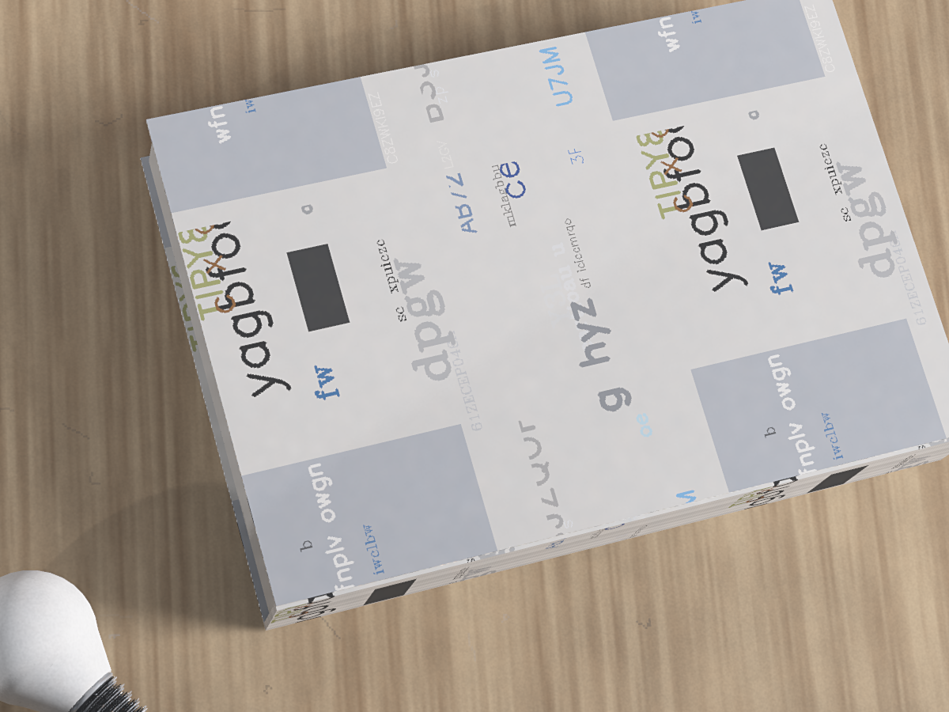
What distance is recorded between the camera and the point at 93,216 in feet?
2.288

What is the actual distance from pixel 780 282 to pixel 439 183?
3.87 inches

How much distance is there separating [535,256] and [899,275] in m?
0.104

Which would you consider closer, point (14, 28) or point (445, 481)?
point (445, 481)

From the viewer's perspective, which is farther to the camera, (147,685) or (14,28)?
(14,28)

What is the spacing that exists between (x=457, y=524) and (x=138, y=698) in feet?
0.308

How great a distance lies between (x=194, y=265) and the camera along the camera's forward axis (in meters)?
0.667

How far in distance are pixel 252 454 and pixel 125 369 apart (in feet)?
0.176

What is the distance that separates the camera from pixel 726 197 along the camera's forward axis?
70.1 cm

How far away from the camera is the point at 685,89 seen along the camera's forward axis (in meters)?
0.708

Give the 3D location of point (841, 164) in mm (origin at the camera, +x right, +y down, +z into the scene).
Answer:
(104, -54, 710)

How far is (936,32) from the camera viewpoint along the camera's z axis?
76.2 cm

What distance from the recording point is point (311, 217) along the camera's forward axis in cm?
67.7

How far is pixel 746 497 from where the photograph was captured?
2.250 ft

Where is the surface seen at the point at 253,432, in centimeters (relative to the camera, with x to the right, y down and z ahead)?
(-5.8, 2.0, 65.7)

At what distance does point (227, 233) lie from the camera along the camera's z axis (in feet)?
2.203

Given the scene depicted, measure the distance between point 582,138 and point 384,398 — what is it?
0.312 ft

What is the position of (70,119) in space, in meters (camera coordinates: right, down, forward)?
(-0.113, -0.066, 0.704)

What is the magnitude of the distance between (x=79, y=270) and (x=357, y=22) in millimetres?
111

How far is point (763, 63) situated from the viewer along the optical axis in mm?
715
